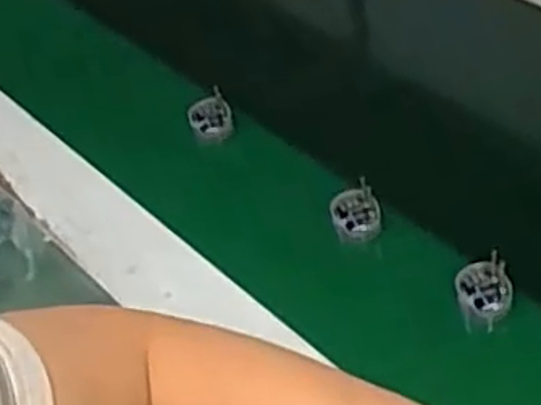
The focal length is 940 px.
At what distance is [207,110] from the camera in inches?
23.36

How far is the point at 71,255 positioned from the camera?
53.1 cm

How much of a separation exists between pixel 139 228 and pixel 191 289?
0.173ft

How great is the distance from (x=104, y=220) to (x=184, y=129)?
83mm

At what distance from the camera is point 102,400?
36.6 cm

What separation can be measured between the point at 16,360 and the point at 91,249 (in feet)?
0.65

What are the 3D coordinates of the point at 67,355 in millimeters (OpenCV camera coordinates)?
(-78, 59, 368)

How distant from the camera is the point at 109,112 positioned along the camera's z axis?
0.61 metres

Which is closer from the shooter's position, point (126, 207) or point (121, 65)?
point (126, 207)

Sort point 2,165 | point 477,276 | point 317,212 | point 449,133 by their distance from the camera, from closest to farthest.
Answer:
point 477,276
point 317,212
point 2,165
point 449,133

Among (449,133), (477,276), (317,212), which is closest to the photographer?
(477,276)

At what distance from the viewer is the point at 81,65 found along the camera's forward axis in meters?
0.66

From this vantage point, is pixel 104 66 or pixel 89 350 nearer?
pixel 89 350

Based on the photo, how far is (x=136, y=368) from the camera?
1.204ft

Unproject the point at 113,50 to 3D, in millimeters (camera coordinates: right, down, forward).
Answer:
(-110, -107, 665)

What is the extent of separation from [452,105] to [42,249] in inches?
23.15

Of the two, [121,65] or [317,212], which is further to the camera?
[121,65]

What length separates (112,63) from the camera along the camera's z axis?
2.140ft

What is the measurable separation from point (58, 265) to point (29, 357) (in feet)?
0.62

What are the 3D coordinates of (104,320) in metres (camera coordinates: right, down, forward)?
(-0.066, 0.047, 0.384)

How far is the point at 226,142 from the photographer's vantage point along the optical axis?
584 mm

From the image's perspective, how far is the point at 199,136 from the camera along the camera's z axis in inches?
23.22
